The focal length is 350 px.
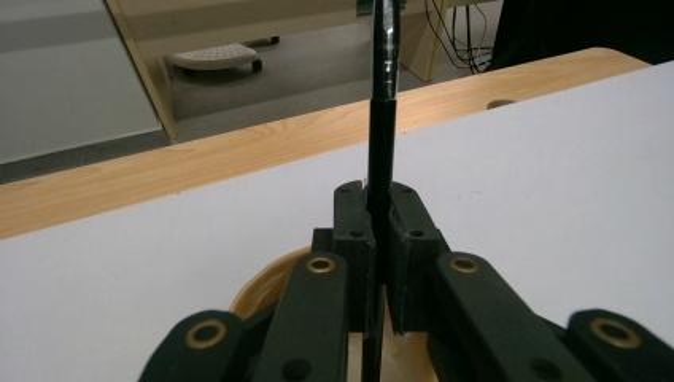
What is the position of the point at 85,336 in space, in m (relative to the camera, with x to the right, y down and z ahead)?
(-0.140, 0.081, 0.189)

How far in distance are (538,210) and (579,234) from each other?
0.096 feet

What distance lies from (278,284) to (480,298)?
0.08 meters

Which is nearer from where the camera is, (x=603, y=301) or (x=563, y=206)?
(x=603, y=301)

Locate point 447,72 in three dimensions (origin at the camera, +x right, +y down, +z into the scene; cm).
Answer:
(54.8, -59.1, 172.1)

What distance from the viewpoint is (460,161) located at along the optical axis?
0.29 m

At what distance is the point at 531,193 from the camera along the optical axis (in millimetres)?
261

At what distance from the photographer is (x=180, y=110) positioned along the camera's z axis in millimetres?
1503

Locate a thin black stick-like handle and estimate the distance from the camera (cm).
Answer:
(380, 144), 8.8 cm

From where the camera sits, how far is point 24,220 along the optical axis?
0.904ft

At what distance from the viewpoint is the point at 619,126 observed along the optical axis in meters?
0.32

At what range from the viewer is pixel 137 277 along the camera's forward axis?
215mm

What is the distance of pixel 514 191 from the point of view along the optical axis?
0.26m

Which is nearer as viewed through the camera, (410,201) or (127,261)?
(410,201)

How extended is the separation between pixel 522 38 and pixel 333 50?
3.250ft

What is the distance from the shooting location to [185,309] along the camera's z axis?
0.20m

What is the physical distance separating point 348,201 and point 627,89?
42.3 cm
